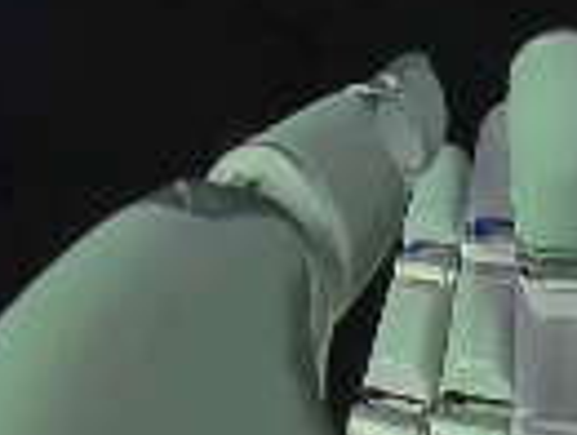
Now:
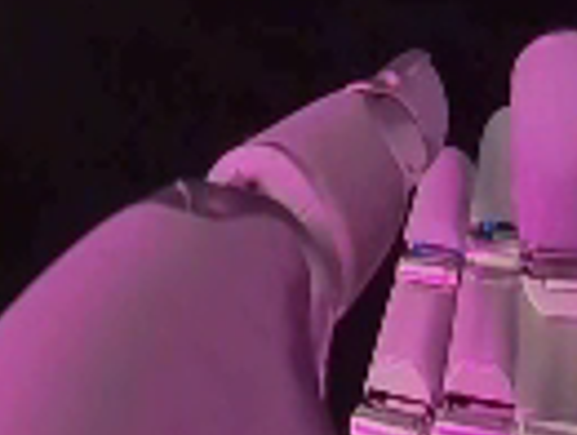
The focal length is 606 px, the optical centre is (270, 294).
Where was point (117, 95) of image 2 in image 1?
[130, 11]
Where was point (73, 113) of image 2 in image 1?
[86, 32]
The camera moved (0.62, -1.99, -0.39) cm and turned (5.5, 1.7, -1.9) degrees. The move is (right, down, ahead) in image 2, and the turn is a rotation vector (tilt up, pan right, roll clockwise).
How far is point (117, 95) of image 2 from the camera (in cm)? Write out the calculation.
Match in image 1: (130, 11)
Lens distortion: too large to triangulate
Depth by eye ≈ 79.0 cm
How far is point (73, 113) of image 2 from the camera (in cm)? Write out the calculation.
Match in image 1: (86, 32)
Lens distortion: too large to triangulate
Depth by eye ≈ 80.0 cm
